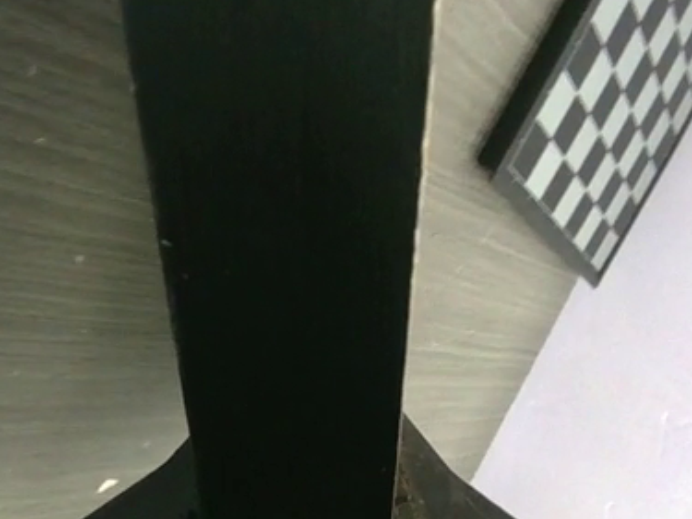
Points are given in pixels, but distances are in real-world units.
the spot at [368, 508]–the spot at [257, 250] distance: 1.3 inches
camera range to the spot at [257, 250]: 2.4 inches
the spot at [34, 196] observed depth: 10.9 inches
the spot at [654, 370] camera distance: 30.3 inches
